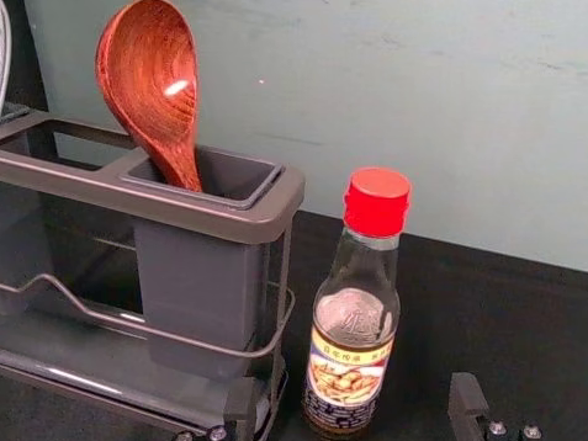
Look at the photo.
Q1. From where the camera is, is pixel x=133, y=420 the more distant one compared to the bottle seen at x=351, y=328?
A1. yes

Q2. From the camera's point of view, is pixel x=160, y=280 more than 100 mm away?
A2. yes

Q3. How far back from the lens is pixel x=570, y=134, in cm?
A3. around 69 cm

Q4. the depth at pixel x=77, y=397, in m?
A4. around 0.30 m

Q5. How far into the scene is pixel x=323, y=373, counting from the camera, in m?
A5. around 0.27 m

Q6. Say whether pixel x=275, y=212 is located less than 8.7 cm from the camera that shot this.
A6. no

